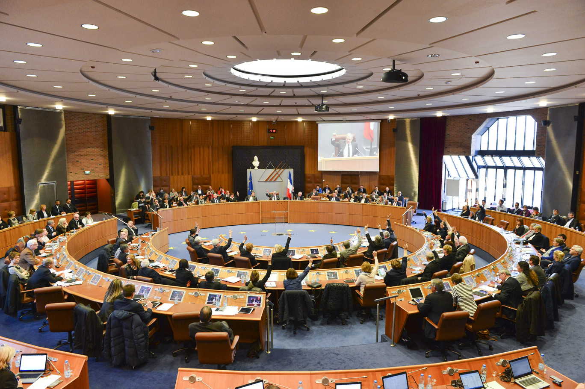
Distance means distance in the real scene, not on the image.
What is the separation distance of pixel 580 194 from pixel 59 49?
1500 cm

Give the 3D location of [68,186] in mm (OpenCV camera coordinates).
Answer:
(-9434, -333, 15734)

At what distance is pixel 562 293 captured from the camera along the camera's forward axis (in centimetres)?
746

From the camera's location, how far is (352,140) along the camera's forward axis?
19.5 m

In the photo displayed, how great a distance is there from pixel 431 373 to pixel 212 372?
2227 millimetres

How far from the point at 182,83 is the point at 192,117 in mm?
8401

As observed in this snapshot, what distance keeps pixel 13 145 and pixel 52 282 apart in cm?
915

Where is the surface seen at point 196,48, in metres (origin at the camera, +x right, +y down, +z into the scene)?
(-1.64, -2.50, 6.38)

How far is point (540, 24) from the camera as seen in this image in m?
4.58

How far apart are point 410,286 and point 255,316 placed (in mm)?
2639

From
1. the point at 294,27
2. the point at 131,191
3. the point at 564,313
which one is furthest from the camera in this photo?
the point at 131,191

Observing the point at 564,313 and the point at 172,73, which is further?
the point at 172,73

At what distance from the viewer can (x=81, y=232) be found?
1053 cm

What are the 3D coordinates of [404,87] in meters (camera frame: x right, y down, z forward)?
(3.12, -2.98, 10.44)

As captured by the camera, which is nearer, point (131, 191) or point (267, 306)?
point (267, 306)

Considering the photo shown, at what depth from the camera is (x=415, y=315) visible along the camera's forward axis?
591 cm

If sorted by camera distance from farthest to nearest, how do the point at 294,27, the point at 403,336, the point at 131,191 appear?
the point at 131,191
the point at 403,336
the point at 294,27

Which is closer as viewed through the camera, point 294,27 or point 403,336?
point 294,27

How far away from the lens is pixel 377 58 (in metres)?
7.34

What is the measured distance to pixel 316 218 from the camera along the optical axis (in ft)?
53.8

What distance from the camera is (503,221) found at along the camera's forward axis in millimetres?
12523

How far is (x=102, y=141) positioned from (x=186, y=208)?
5.61 metres

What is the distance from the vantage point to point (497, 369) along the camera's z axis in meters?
3.90
